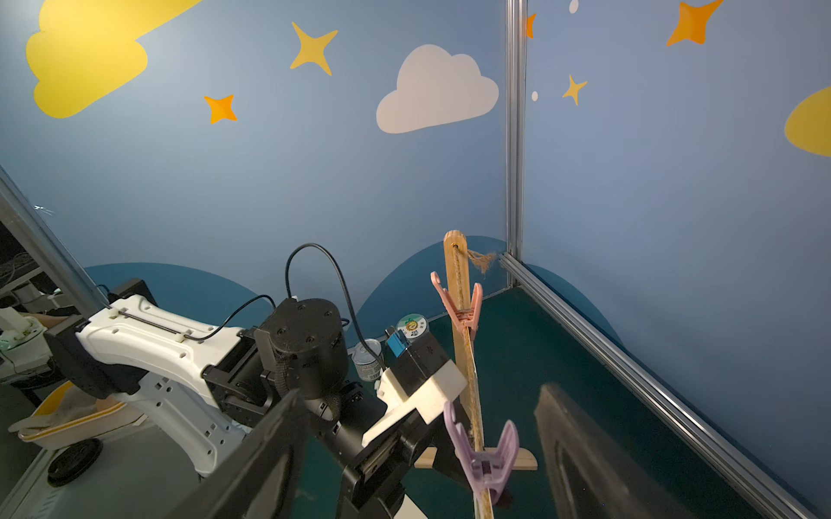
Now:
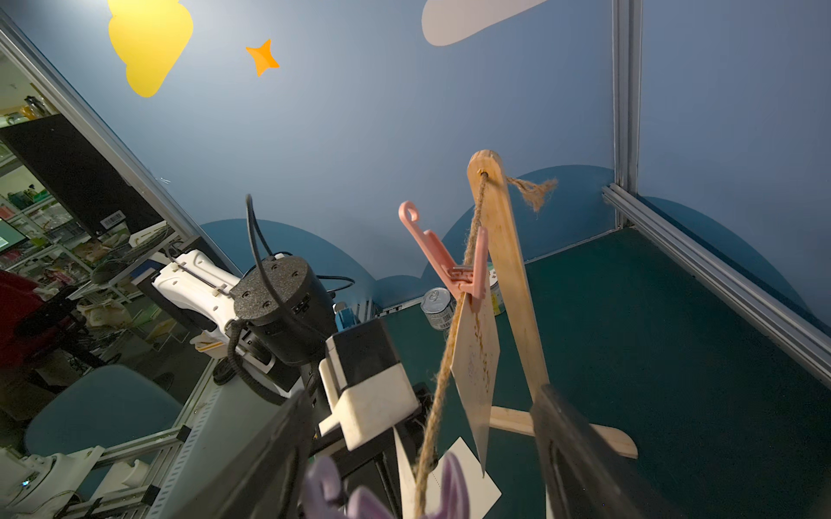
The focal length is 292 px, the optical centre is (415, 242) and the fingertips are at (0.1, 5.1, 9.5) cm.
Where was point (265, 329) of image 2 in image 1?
[305, 362]
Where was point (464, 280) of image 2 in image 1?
[466, 318]
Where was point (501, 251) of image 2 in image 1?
[467, 301]
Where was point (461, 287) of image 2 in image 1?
[464, 323]
